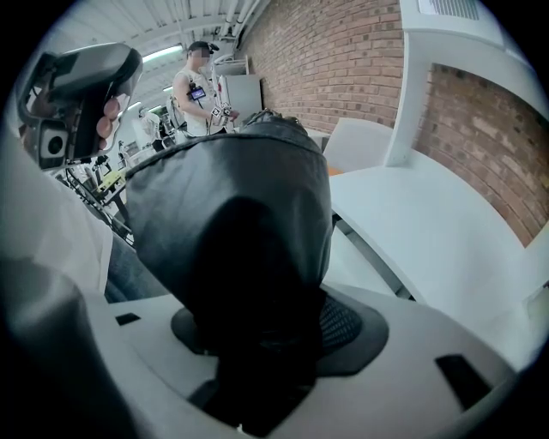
Query: 50 centimetres — is the spot at column 325, row 102 closer than that to the camera?
Options: Yes | No
Result: No
Query: Let me know whether the umbrella at pixel column 231, row 224 is farther from the camera than 10 centimetres.
Options: Yes | No
Result: No
Query: Distance from the spot at column 300, row 239 to the umbrella at pixel column 231, row 224?
Options: 3.9 centimetres | 1.9 centimetres | 0.9 centimetres
Result: 3.9 centimetres
Query: If I'm looking through this camera, how far away is the spot at column 328, row 123?
Options: 84.4 centimetres | 158.7 centimetres
Result: 84.4 centimetres
Query: Which is the more faraway one, the spot at column 312, row 129 or the spot at column 300, row 239?
Options: the spot at column 312, row 129 | the spot at column 300, row 239
Result: the spot at column 312, row 129
Query: checking depth order, the spot at column 274, row 247 or the spot at column 372, row 260 nearer the camera?
Options: the spot at column 274, row 247 | the spot at column 372, row 260
Result: the spot at column 274, row 247
Query: More than 9 centimetres between the camera and the spot at column 384, row 237?
Options: No | Yes
Result: Yes
Query: Not the pixel distance, the real one: how far is the spot at column 274, row 247 from the spot at column 372, row 260?
Options: 83.3 centimetres | 32.8 centimetres | 52.3 centimetres
Result: 32.8 centimetres
